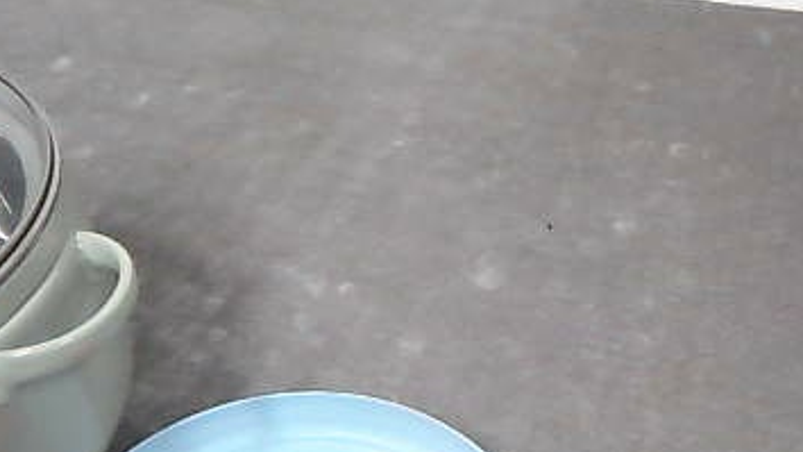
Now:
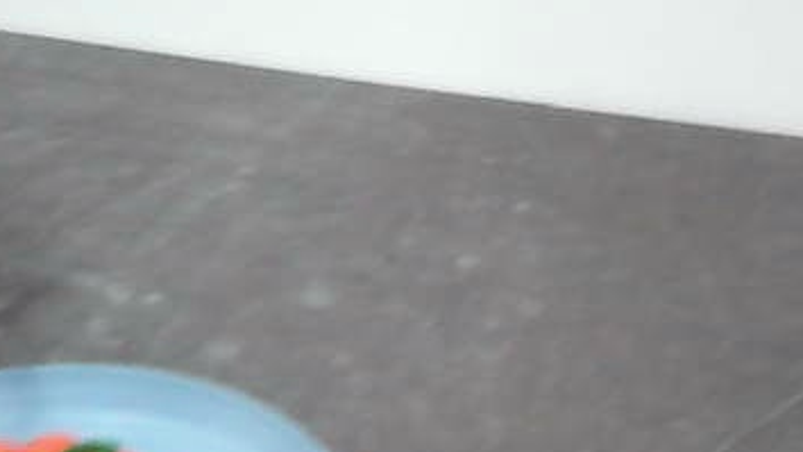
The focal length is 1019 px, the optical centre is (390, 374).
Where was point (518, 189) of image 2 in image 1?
[671, 126]
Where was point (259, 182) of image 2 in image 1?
[423, 134]
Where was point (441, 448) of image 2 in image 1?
[606, 447]
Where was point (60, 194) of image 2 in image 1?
[246, 163]
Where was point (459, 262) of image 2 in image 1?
[616, 226]
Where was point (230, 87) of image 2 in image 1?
[382, 2]
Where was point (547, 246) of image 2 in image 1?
[701, 201]
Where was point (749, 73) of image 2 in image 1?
out of view
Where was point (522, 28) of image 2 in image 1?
out of view
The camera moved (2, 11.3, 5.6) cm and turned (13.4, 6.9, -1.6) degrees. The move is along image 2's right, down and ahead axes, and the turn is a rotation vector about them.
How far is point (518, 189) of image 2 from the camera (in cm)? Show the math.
Same point in image 1: (671, 126)
Lens distortion: small
Without the rotation = (671, 126) rotated by (-13.4, -6.9, 1.6) degrees = (540, 378)
Parallax in y = 378 - 189 = 189 px
Pixels from centre = 378 - 374 = 4 px
Depth = (focal length · move down - pixels from centre · move ahead) / parallax = (1019 · 11.3 - 4 · 5.6) / 189 = (11514.7 - 22.4) / 189 = 11492.3 / 189 = 60.8 cm
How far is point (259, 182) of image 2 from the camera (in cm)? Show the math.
Same point in image 1: (423, 134)
Lens distortion: small
Without the rotation = (423, 134) rotated by (-13.4, -6.9, 1.6) degrees = (304, 376)
Parallax in y = 376 - 182 = 194 px
Pixels from centre = 376 - 374 = 2 px
Depth = (focal length · move down - pixels from centre · move ahead) / parallax = (1019 · 11.3 - 2 · 5.6) / 194 = (11514.7 - 11.2) / 194 = 11503.5 / 194 = 59.3 cm
